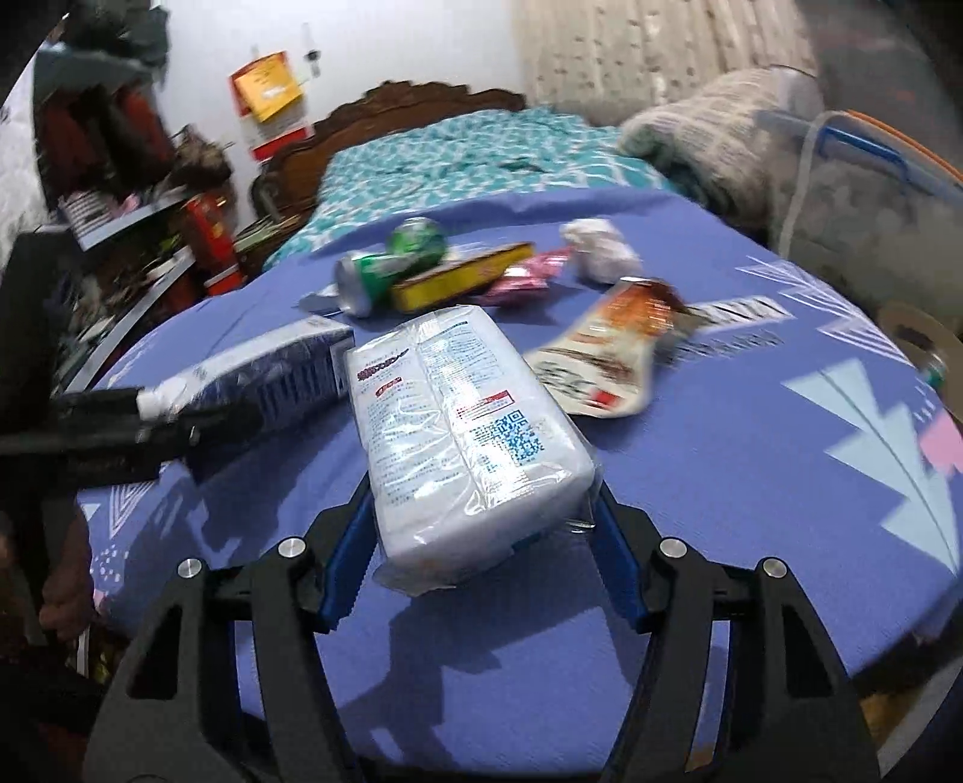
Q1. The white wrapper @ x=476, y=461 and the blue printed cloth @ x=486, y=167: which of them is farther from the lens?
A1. The blue printed cloth.

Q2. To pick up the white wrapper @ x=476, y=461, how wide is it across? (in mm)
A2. 60 mm.

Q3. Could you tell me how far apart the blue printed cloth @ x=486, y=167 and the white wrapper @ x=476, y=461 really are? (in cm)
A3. 128.7 cm.

